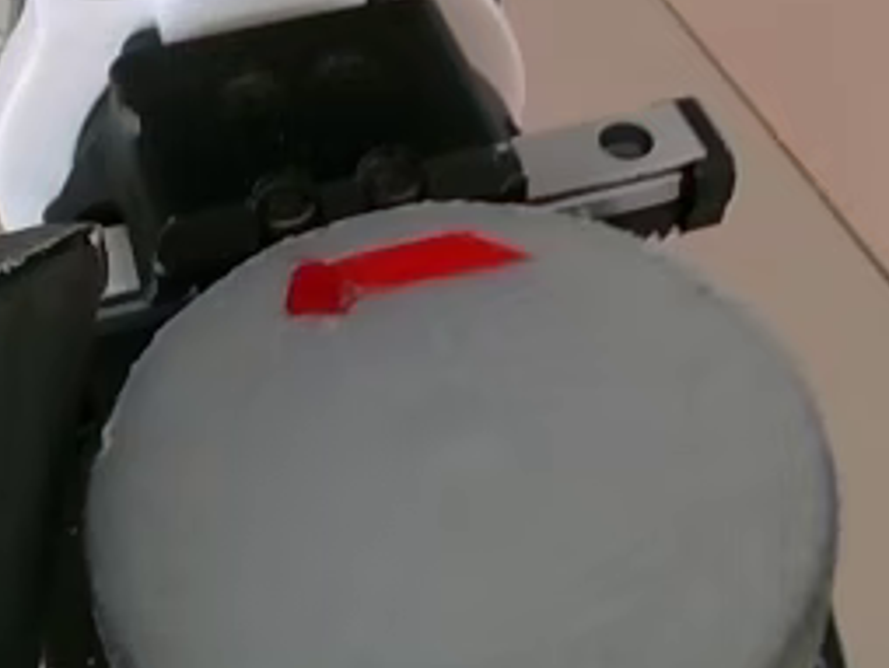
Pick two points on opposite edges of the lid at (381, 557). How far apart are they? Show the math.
Physical span ≈ 4.5 cm
Endpoints: (86, 524), (827, 607)
Span in pixels = √((827 - 86)² + (607 - 524)²) = 746 px
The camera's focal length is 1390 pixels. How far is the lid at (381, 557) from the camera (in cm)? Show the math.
Distance from the camera = focal length · physical span / span in pixels = 1390 · 4.5 / 746 = 8.4 cm
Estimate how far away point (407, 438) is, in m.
0.087
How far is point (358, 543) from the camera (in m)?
0.080
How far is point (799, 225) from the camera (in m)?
0.438
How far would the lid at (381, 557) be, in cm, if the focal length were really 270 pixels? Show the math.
Distance from the camera = focal length · physical span / span in pixels = 270 · 4.5 / 746 = 1.6 cm
